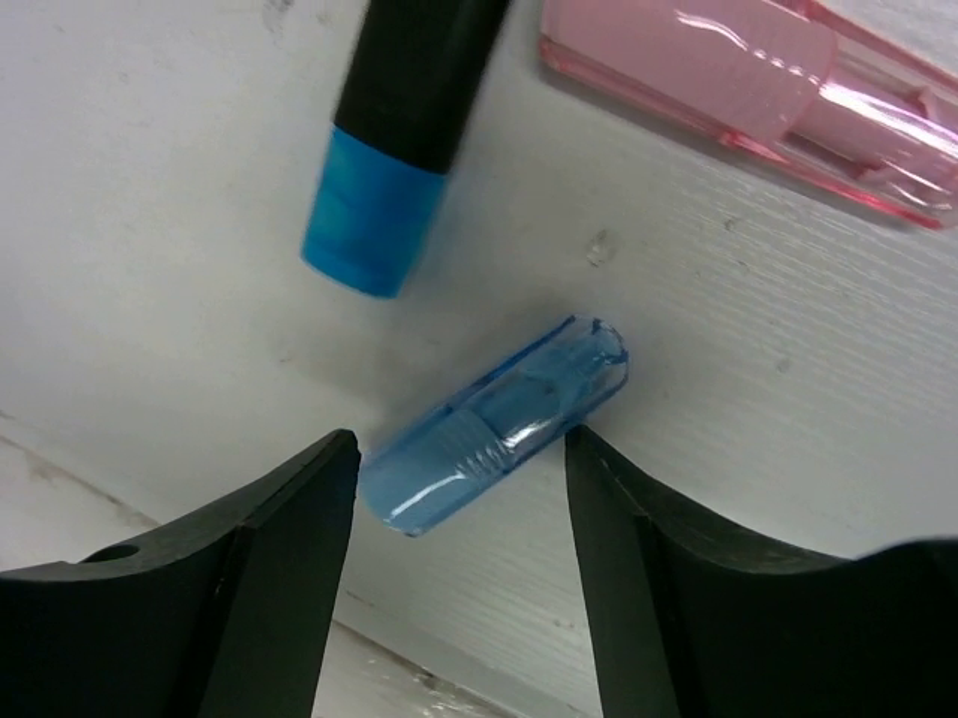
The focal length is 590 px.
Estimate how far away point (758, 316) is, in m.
0.13
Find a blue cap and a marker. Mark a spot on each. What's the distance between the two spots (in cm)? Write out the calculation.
Blue cap: pixel (374, 208), depth ≈ 12.7 cm
Marker: pixel (421, 59), depth ≈ 11.3 cm
Gap across the image ≈ 2.8 cm
Depth gap = 12.7 - 11.3 = 1.4 cm
Total distance = sqrt(gap across the image^2 + depth gap^2) = sqrt(2.8^2 + 1.4^2) = 3.1 cm
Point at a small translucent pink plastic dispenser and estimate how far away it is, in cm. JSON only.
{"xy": [780, 78], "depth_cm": 9.9}
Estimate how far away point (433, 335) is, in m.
0.15
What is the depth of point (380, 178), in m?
0.12
